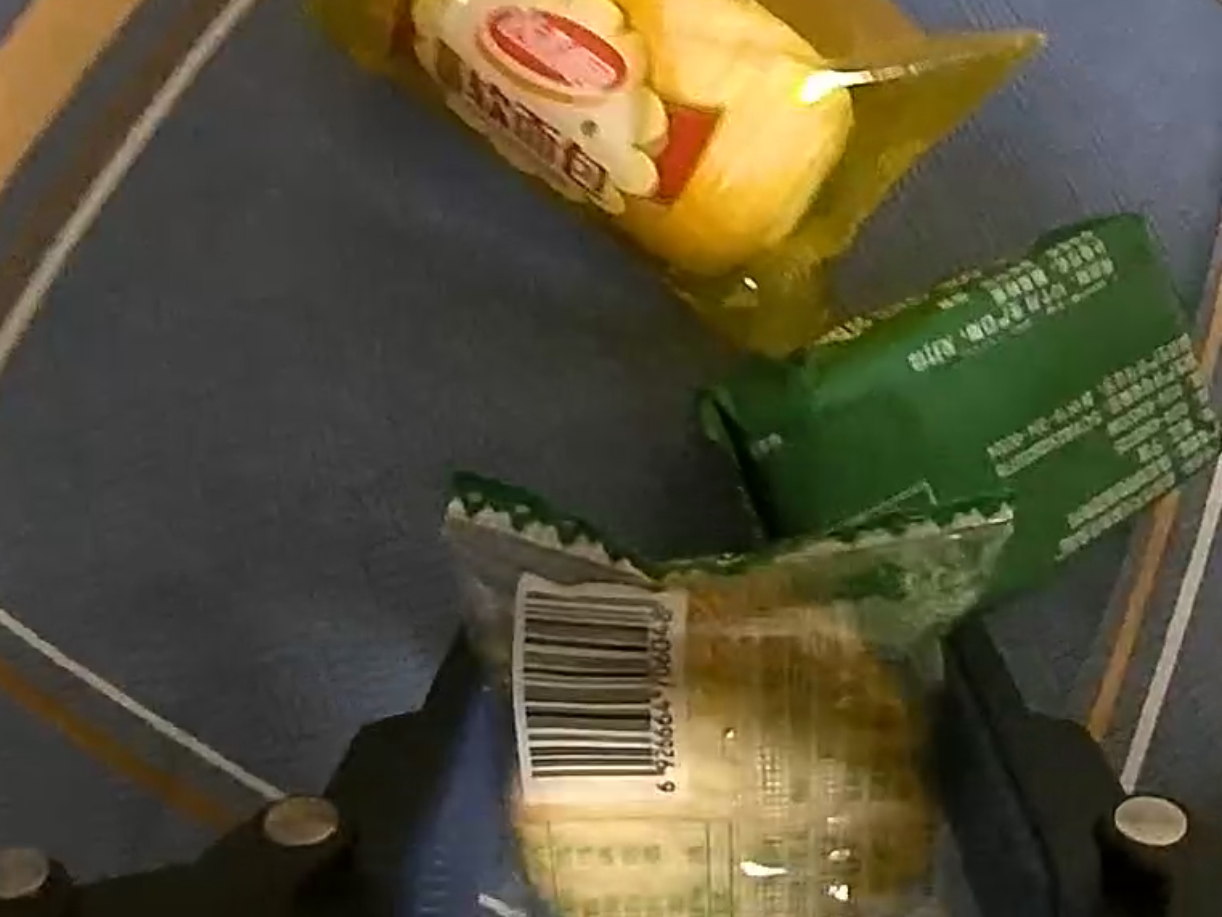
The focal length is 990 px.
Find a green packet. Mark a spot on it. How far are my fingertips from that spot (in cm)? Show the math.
Where the fingertips would meet: pixel (712, 639), depth ≈ 13.1 cm
Green packet: pixel (1042, 376), depth ≈ 12.9 cm
Ahead = object depth - fingertip depth = 12.9 - 13.1 = -0.2 cm
Right of the fingertips ≈ 4.5 cm
Down from the fingertips ≈ -3.6 cm
Distance = √(ahead² + right² + down²) = √((-0.2)² + 4.5² + (-3.6)²) = 5.8 cm
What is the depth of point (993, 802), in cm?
8.7
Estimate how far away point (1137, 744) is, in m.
0.14
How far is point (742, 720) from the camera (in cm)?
10.3
